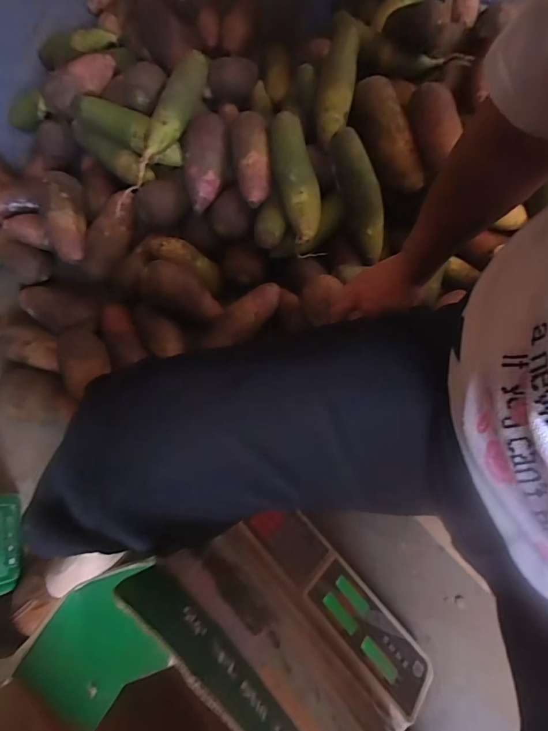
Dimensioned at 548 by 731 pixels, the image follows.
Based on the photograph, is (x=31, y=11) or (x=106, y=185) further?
(x=31, y=11)

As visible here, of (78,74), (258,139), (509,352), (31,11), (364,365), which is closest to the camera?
(509,352)

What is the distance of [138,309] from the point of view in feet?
2.30

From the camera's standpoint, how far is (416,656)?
0.57 metres

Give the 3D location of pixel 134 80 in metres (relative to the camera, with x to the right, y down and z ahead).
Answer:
(-0.240, -0.489, 0.721)

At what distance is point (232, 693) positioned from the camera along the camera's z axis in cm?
23.9

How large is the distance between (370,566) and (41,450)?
540mm

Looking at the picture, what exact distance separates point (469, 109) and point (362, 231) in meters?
0.26

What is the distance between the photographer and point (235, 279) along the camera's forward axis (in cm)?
72.4

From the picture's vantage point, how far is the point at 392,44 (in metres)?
0.73

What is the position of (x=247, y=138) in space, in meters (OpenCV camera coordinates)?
(-0.042, -0.358, 0.663)

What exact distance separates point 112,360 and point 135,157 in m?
0.35

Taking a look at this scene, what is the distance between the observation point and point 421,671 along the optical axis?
0.56 meters

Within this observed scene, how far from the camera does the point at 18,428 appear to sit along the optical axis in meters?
0.69

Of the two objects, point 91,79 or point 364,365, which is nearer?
point 364,365

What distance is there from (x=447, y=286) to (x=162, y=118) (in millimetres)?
542

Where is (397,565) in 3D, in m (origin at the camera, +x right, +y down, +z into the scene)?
(0.189, 0.305, 0.641)

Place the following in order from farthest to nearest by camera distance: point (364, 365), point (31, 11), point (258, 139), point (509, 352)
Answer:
1. point (31, 11)
2. point (258, 139)
3. point (364, 365)
4. point (509, 352)

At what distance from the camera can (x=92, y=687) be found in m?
0.28

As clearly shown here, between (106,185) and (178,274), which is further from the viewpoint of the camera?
(106,185)

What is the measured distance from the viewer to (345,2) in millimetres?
1071

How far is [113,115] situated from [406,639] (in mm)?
946

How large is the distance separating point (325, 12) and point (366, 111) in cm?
73.9
